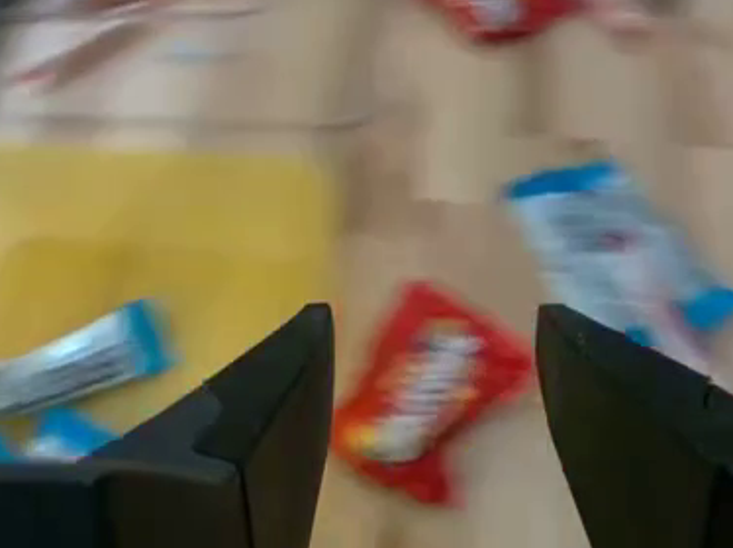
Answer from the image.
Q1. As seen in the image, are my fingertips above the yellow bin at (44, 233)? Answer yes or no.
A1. No.

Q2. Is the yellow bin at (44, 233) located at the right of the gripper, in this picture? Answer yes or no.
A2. No.

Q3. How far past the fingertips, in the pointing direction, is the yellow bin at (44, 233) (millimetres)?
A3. 188 mm from the fingertips.

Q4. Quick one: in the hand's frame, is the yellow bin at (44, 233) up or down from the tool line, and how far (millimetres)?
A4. Shift 56 mm down.

